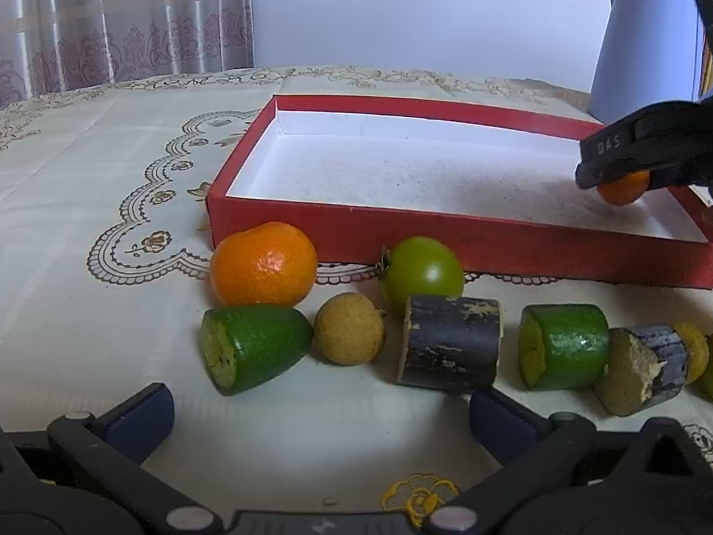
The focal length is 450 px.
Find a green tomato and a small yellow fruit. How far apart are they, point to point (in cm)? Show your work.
Green tomato: at (420, 266), depth ≈ 17.4 cm
Small yellow fruit: at (350, 329), depth ≈ 15.6 cm
Offset in the image plane ≈ 3.6 cm
Depth offset = 17.4 − 15.6 = 1.8 cm
Distance = √(offset in the image plane² + depth offset²) = √(3.6² + 1.8²) = 4.0 cm
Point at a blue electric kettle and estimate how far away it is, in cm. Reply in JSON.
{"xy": [651, 54], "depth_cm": 38.6}
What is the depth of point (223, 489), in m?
0.125
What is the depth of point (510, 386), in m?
0.158
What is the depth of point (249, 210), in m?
0.203
